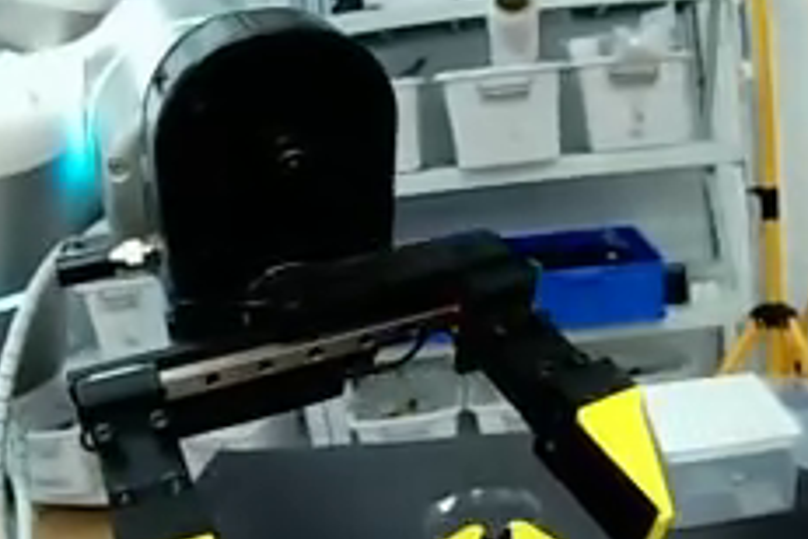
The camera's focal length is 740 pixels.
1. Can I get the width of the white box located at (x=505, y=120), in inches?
9.6 inches or so.
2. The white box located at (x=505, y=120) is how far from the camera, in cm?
Its depth is about 170.2 centimeters.
